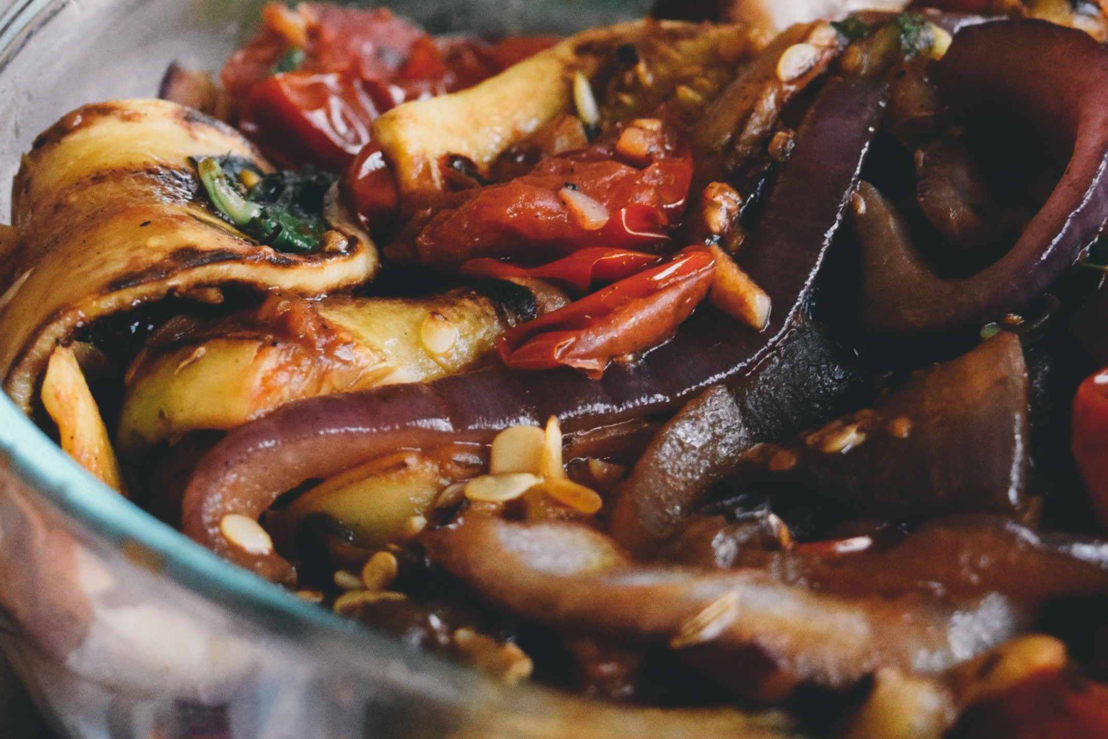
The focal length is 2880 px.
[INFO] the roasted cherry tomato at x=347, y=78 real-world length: 4.0 cm
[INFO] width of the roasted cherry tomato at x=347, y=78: 2.6 cm
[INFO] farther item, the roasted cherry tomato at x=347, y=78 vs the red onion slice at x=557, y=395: The roasted cherry tomato
